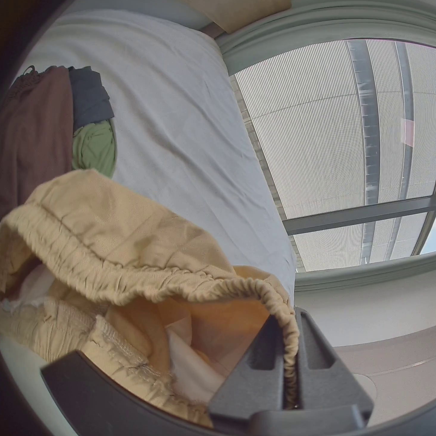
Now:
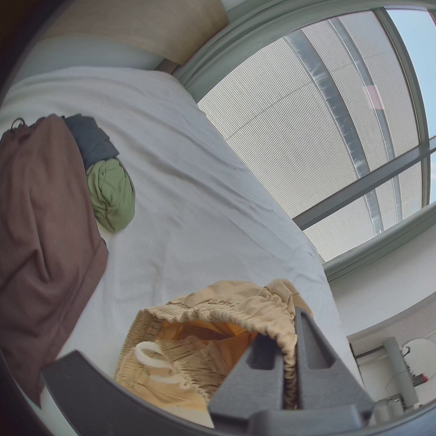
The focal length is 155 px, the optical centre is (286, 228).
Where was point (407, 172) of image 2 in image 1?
[411, 217]
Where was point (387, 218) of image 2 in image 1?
[377, 250]
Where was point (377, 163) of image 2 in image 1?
[388, 196]
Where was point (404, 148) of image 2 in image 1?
[417, 193]
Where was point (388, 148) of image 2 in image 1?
[403, 185]
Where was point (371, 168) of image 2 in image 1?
[380, 199]
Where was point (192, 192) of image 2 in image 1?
[179, 171]
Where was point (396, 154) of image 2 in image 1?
[408, 195]
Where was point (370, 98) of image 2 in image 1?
[404, 132]
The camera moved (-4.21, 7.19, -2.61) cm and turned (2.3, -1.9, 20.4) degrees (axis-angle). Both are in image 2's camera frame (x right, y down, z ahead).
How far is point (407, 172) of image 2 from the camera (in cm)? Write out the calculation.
Match in image 1: (411, 217)
Lens distortion: too large to triangulate
Depth by eye ~ 136.2 cm
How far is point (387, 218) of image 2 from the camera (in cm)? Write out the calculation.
Match in image 1: (377, 250)
Lens distortion: too large to triangulate
Depth by eye ~ 172.0 cm
